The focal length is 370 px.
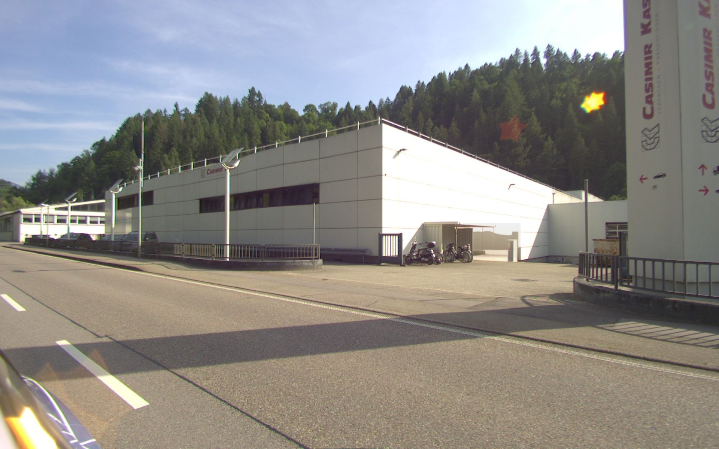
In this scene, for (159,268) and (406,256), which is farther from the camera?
(406,256)

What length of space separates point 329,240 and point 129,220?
31753mm

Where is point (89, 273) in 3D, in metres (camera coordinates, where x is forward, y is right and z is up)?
(13.52, -9.57, -1.77)

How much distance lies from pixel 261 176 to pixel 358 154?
850cm

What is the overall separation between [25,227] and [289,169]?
166ft

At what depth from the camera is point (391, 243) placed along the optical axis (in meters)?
19.8

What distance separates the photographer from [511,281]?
1140cm

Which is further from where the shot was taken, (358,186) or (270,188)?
(270,188)

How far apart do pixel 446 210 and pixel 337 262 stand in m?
8.54

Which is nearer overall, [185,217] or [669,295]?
[669,295]

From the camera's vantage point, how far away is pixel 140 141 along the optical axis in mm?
18889

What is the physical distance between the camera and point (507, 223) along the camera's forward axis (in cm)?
3350

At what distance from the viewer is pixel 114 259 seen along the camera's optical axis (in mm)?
19084

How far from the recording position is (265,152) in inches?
1004

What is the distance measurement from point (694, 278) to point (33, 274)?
1848cm

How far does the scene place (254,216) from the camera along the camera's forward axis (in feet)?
85.8

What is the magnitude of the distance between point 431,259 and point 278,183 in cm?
1127

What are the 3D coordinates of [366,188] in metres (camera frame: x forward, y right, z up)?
(19.97, 0.66, 1.80)

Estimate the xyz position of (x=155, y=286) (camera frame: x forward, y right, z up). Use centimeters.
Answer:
(997, -531, -164)

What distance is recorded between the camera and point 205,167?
32.9 metres

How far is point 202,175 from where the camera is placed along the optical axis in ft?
105

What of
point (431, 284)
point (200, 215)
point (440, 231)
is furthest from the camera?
point (200, 215)

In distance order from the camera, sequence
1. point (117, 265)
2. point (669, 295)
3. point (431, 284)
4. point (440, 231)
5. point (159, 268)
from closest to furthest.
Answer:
point (669, 295) → point (431, 284) → point (159, 268) → point (117, 265) → point (440, 231)
